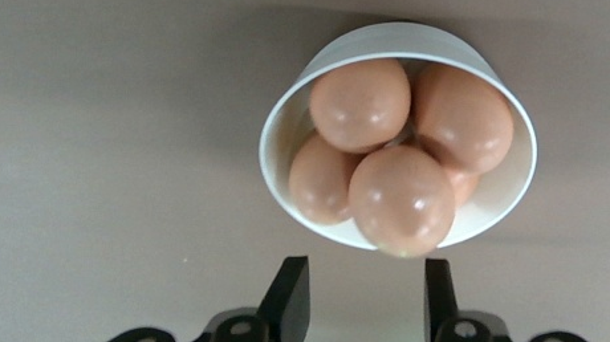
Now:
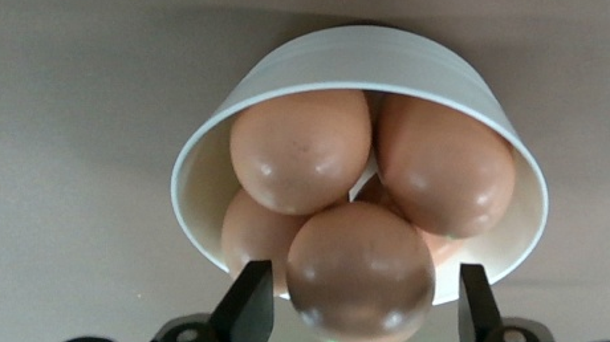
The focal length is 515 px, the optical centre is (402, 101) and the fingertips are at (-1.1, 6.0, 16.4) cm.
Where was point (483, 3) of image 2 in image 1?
[490, 8]
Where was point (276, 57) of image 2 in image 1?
[338, 43]
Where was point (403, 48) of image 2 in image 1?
[434, 36]
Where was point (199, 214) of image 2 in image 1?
[275, 165]
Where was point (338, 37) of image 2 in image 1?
[384, 28]
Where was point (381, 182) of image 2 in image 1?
[416, 135]
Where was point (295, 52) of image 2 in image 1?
[352, 39]
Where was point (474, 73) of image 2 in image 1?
[483, 59]
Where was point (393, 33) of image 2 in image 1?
[424, 27]
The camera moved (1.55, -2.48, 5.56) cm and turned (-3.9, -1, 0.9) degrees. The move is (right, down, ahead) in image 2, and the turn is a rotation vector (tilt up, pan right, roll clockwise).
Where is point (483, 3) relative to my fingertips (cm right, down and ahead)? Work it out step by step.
Match in image 1: (490, 8)
Lens distortion: small
With the camera's turn undone = (490, 8) rotated by (3.9, 1, -0.9) degrees = (499, -31)
Parallax in y = -31 − 3 = -34 px
Pixels from centre = -31 − 101 = -132 px
Depth = (focal length × move down − pixels from centre × move ahead) ÷ parallax = (515 × (-2.48) − (-132) × 5.56) ÷ (-34) = (-1277.2 − (-733.92)) ÷ (-34) = -543.28 ÷ (-34) = 16.0 cm
Right of the camera = (x − centre x) × depth ÷ focal length = (483 − 402) × 16.0 ÷ 515 = 2.5 cm
Down from the camera = (y − centre y) × depth ÷ focal length = (3 − 101) × 16.0 ÷ 515 = -3.0 cm
From the fingertips = (right, down, depth) − fingertips = (2.5, -3.0, 16.0) − (-1.1, 6.0, 16.4) = (3.6, -9.0, -0.4) cm
Is that point where the fingertips would close? no
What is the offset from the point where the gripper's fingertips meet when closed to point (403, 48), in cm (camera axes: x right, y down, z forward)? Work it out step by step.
Match in image 1: (434, 36)
Lens distortion: small
With the camera's turn undone = (434, 36) rotated by (3.9, 1, -0.9) degrees = (442, -1)
Parallax in y = -1 − 48 = -49 px
Pixels from centre = -1 − 101 = -102 px
Depth = (focal length × move down − pixels from centre × move ahead) ÷ parallax = (515 × (-2.48) − (-102) × 5.56) ÷ (-49) = (-1277.2 − (-567.12)) ÷ (-49) = -710.08 ÷ (-49) = 14.5 cm
Right of the camera = (x − centre x) × depth ÷ focal length = (403 − 402) × 14.5 ÷ 515 = 0.0 cm
Down from the camera = (y − centre y) × depth ÷ focal length = (48 − 101) × 14.5 ÷ 515 = -1.5 cm
From the fingertips = (right, down, depth) − fingertips = (0.0, -1.5, 14.5) − (-1.1, 6.0, 16.4) = (1.1, -7.5, -1.9) cm
Is that point where the fingertips would close? no
